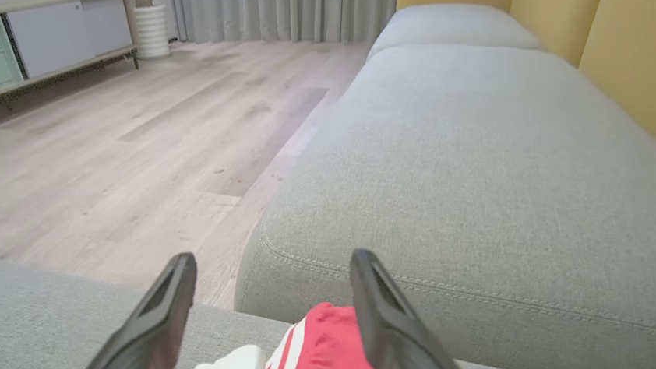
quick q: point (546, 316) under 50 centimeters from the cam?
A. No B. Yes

B. Yes

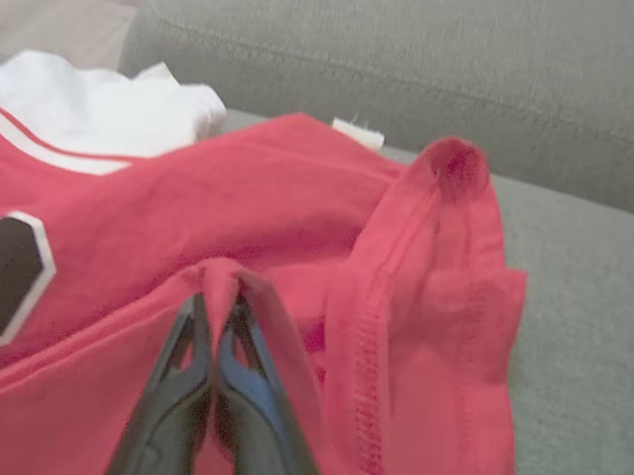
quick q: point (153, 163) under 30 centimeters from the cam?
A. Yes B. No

A. Yes

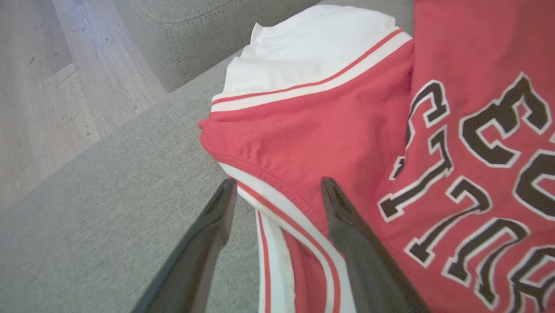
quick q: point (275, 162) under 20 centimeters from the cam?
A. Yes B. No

A. Yes

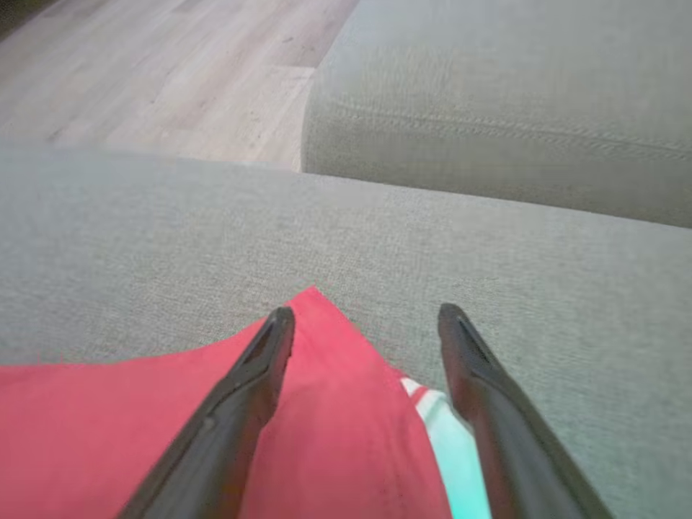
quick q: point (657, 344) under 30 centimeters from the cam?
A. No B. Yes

B. Yes

